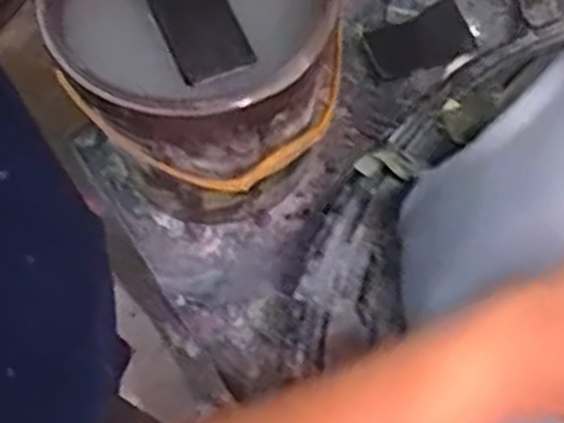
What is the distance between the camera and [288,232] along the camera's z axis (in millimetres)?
823

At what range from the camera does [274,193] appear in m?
0.827

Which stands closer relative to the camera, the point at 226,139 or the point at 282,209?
the point at 226,139

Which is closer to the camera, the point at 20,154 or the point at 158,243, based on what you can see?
the point at 20,154

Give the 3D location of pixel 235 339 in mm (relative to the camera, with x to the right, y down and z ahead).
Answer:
(-42, 117, 777)

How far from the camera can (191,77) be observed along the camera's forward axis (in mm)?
669

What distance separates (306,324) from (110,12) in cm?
31.8

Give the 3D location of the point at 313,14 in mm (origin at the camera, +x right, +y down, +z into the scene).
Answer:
(25, -152, 658)

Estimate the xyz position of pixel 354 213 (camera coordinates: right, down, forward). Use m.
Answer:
(0.050, 0.001, 0.586)

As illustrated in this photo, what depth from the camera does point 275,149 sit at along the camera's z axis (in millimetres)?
732

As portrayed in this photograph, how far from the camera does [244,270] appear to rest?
80.6 centimetres

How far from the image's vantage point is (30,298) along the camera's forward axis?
391mm

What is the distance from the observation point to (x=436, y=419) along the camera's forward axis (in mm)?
310

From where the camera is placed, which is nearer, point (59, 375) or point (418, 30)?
point (59, 375)

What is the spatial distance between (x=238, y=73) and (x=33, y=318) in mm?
313

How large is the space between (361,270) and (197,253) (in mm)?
301

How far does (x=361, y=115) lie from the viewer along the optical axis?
0.888m

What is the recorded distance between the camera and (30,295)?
0.392m

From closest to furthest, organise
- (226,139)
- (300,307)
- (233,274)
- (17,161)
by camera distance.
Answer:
(17,161) → (300,307) → (226,139) → (233,274)

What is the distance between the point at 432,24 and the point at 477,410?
68.5cm

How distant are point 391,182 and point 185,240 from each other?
0.308 metres

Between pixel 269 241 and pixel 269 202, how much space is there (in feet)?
0.128

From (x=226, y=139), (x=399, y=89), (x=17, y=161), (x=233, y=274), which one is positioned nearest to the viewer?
(x=17, y=161)
